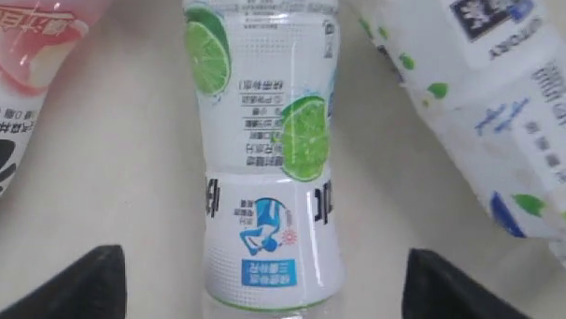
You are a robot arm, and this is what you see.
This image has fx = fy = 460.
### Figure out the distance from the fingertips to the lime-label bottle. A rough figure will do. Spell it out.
seven centimetres

